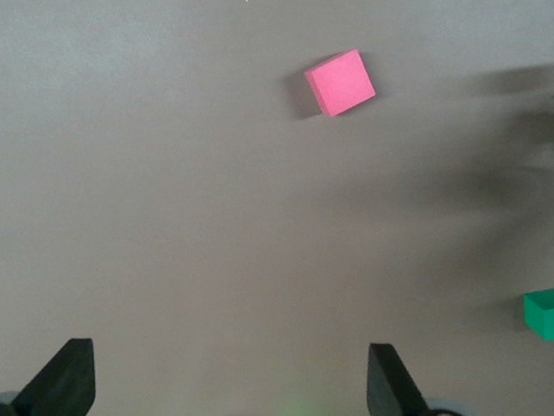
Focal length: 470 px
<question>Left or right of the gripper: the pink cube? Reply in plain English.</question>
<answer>The answer is right.</answer>
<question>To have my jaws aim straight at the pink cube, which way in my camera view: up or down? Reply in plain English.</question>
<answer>Up, in its own frame.</answer>
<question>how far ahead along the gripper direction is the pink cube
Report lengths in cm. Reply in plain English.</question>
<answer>I'd say 39.7 cm.</answer>
